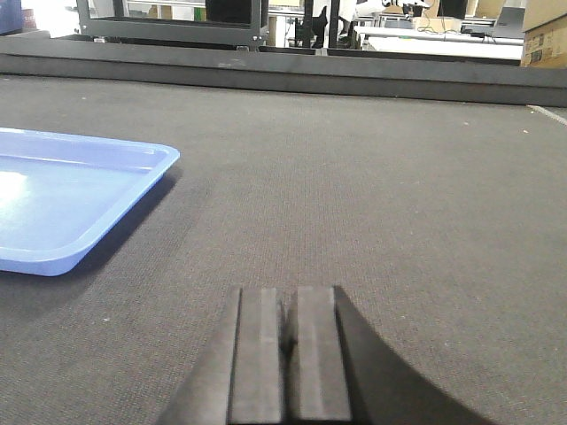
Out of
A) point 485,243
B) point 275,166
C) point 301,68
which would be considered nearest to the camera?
point 485,243

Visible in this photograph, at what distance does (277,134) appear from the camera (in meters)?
0.70

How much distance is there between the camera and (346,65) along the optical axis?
0.94 metres

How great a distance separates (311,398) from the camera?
0.08 metres

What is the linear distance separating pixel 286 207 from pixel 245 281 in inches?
5.57

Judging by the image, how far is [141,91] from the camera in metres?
0.92

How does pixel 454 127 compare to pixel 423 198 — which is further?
pixel 454 127

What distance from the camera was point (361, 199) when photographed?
0.50 metres

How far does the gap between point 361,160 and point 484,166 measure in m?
0.17

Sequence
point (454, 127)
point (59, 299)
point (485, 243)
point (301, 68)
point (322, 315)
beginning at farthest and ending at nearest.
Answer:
point (301, 68) → point (454, 127) → point (485, 243) → point (59, 299) → point (322, 315)

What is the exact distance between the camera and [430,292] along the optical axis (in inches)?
13.49

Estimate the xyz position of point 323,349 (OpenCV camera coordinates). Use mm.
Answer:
(8, 31, 89)

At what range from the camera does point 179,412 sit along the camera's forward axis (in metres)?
0.07

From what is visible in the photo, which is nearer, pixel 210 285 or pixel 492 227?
pixel 210 285

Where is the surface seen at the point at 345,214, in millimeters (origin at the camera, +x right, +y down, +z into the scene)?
(67, 18, 464)

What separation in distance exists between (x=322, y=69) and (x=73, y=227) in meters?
0.67

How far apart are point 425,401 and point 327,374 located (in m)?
0.02

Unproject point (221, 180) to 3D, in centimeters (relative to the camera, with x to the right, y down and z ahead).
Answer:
(-7.3, -2.1, 52.5)

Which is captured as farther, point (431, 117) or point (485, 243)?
point (431, 117)

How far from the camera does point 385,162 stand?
0.61 meters

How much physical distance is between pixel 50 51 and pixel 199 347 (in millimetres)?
920

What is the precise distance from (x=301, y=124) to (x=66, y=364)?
0.57m

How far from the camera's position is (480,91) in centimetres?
94.6
